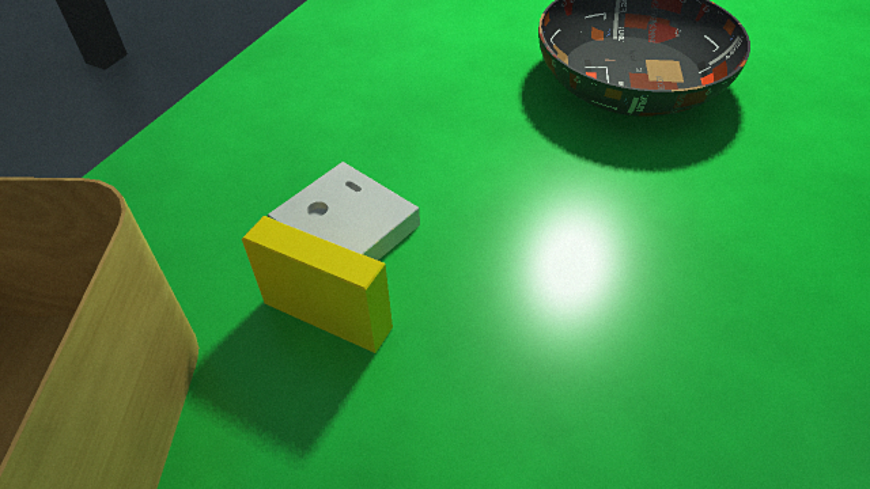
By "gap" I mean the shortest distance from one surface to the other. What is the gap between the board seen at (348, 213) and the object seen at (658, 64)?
14 cm
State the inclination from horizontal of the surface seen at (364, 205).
0 deg
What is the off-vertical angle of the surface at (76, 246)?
0 deg
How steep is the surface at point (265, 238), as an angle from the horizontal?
1 deg
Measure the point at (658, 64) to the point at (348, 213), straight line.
26 cm
